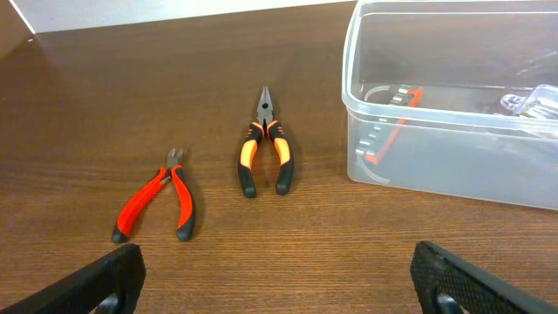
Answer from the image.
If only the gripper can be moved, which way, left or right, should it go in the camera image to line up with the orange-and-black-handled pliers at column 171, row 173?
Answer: Left
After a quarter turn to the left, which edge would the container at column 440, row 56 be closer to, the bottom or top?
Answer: Top
